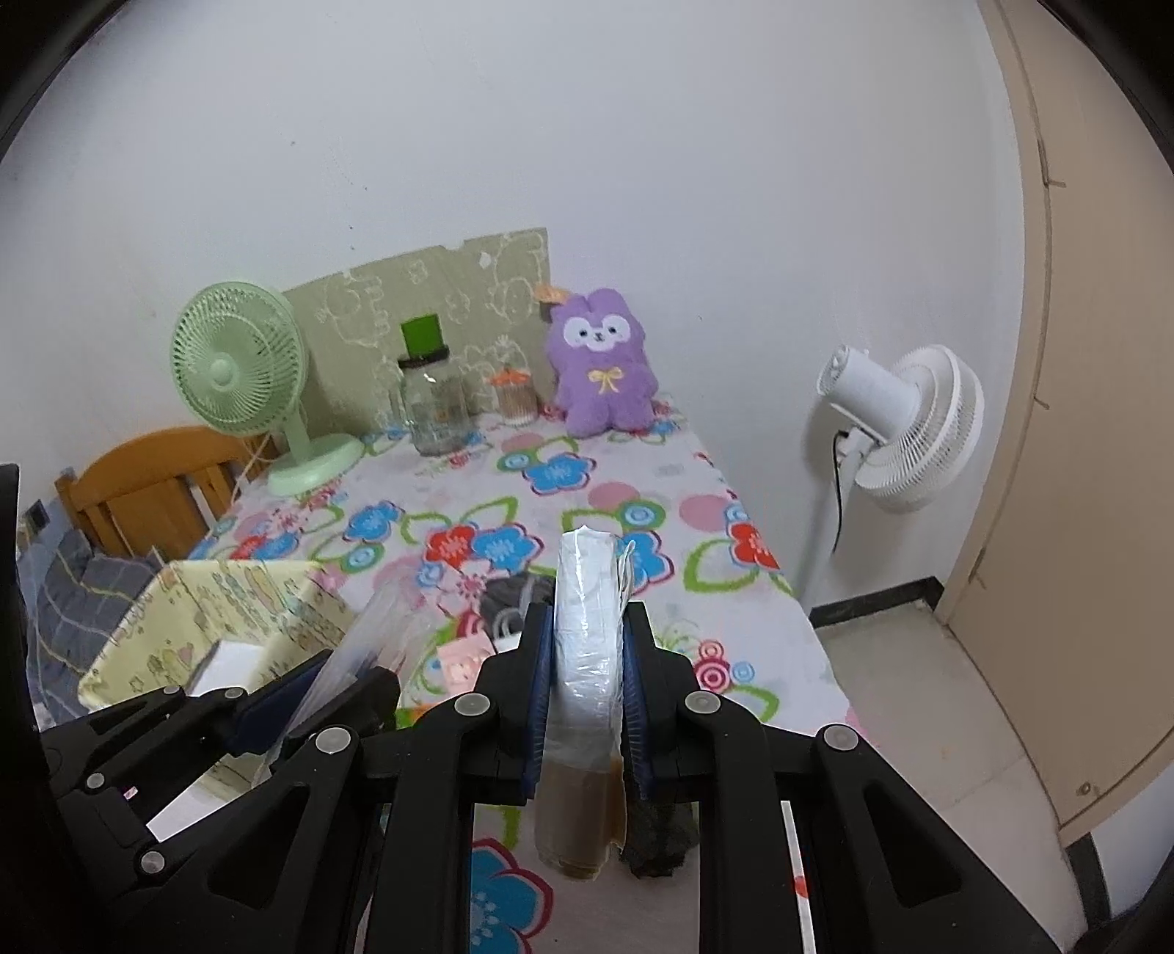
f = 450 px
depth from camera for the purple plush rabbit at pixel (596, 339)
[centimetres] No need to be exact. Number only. 58
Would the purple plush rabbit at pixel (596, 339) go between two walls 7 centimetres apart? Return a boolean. false
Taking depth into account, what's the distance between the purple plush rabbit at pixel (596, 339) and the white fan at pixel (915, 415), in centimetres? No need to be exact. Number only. 49
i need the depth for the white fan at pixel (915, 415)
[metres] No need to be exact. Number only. 0.54
